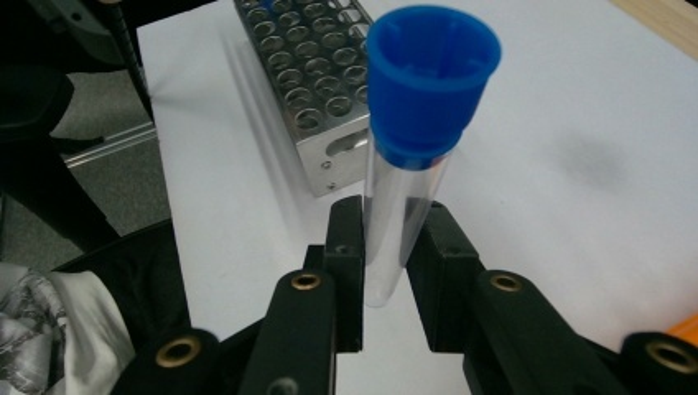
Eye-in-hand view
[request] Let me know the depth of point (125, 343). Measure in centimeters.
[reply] Roughly 35.4 cm
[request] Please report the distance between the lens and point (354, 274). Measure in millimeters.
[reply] Roughly 75 mm
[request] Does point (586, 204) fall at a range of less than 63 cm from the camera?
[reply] Yes
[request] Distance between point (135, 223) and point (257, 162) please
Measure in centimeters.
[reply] Roughly 98.5 cm
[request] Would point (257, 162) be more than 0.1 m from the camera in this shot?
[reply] Yes
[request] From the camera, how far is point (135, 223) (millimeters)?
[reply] Roughly 1117 mm
